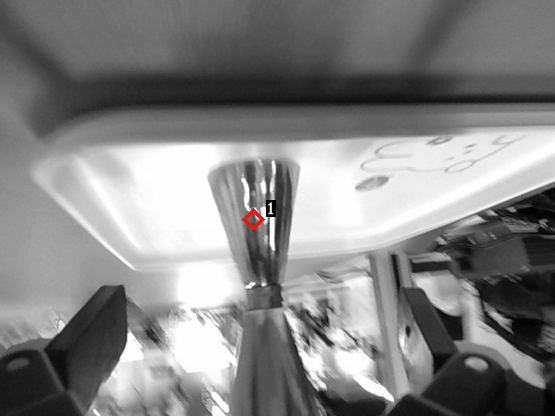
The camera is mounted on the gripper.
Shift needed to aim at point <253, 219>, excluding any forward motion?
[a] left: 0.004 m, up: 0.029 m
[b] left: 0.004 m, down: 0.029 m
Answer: [a]
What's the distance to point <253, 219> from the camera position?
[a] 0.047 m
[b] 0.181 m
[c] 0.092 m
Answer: [b]
